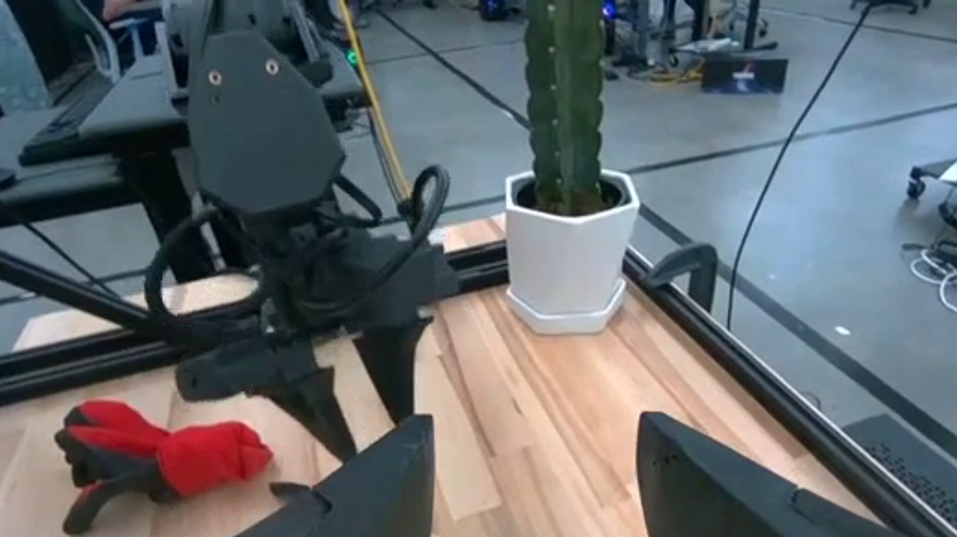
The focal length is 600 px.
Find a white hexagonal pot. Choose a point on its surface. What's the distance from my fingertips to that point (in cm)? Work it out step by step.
Where the fingertips would meet: pixel (541, 437), depth ≈ 10.9 cm
White hexagonal pot: pixel (568, 250), depth ≈ 57.2 cm
Ahead = object depth − fingertip depth = 57.2 − 10.9 = 46.3 cm
Right of the fingertips ≈ 7.1 cm
Down from the fingertips ≈ -10.0 cm
Total distance = √(ahead² + right² + down²) = √(46.3² + 7.1² + (-10.0)²) = 47.9 cm
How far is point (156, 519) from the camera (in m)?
0.48
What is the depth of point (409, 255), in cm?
30.8
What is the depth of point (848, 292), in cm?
213.5
